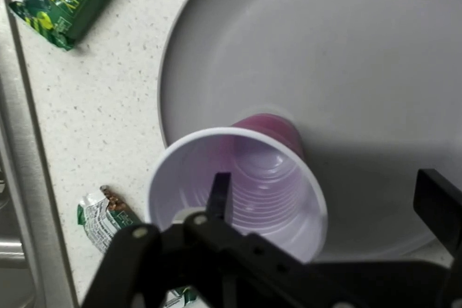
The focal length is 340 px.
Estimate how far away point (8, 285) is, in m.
0.437
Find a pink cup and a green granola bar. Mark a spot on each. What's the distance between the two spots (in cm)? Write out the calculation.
Pink cup: at (251, 149), depth ~ 27.0 cm
Green granola bar: at (60, 8), depth ~ 24.8 cm
Gap across the image ~ 17.2 cm
Depth gap = 27.0 - 24.8 = 2.2 cm
Total distance = sqrt(gap across the image**2 + depth gap**2) = sqrt(17.2**2 + 2.2**2) = 17.3 cm
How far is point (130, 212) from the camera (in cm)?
30.8
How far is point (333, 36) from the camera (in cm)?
25.1
